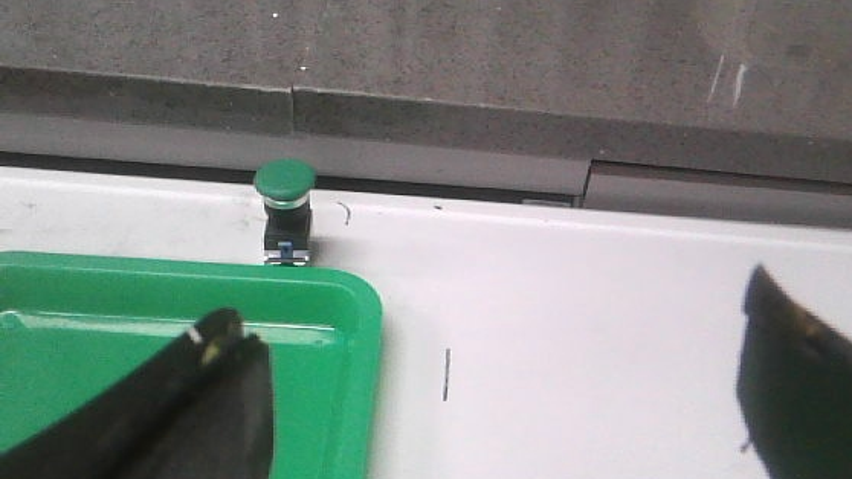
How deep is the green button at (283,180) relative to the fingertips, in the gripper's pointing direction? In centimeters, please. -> 34.5 centimeters ahead.
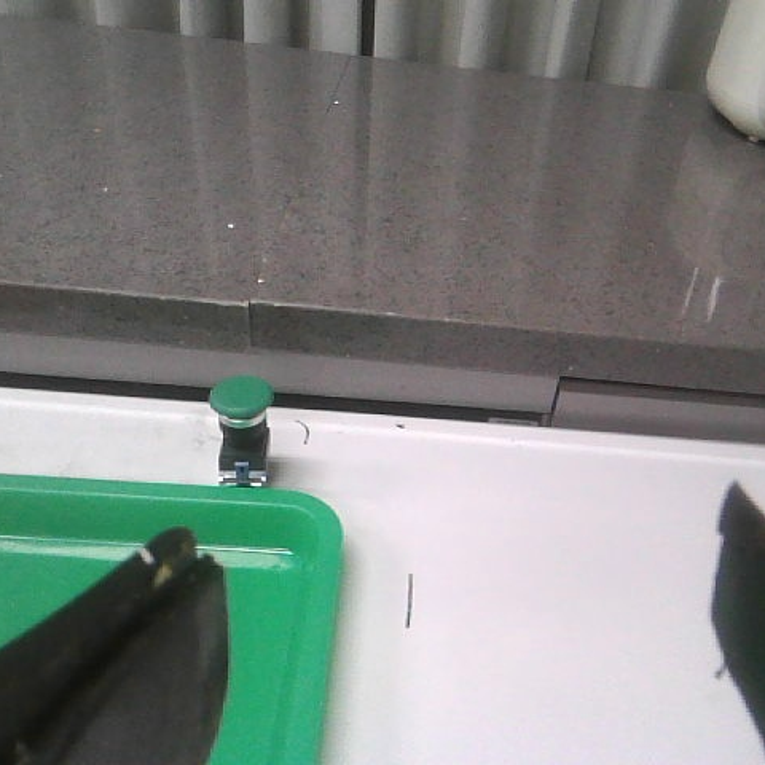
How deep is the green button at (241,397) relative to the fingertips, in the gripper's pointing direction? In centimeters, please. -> 34.7 centimeters ahead.
